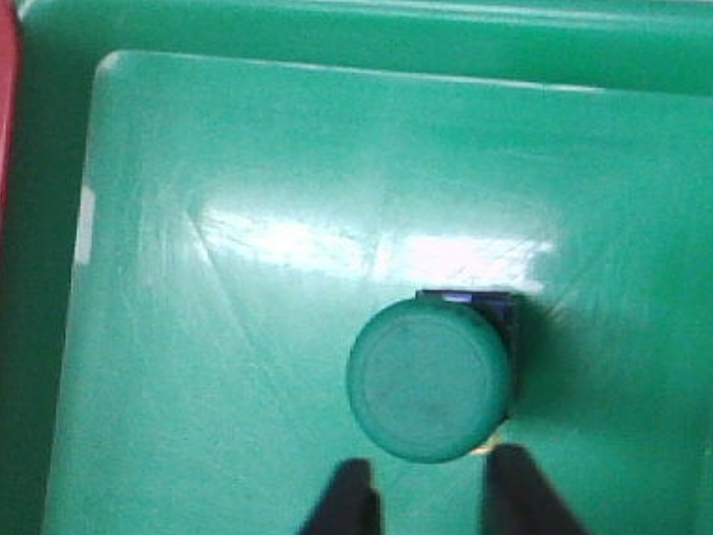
Tell me how far into the scene pixel (669, 25) sits, measured from the camera. Measure in inches. Just the number.
9.6
Guess how far pixel (614, 210) is from the lens. Measure in inches. Just the number.
10.6
please estimate depth for pixel (706, 193)
Measure in inches. Just the number.
10.3
Which has the larger distance to the camera, pixel (133, 285) or pixel (657, 309)?
pixel (133, 285)
Pixel (116, 305) is how far from the camera, in inches? Just the number.
12.1
For the log: distance between pixel (657, 309) and pixel (133, 285), in inches? Just the number.
6.5
How far is pixel (174, 202) from where the picture was taken, in inches? Just the number.
12.0
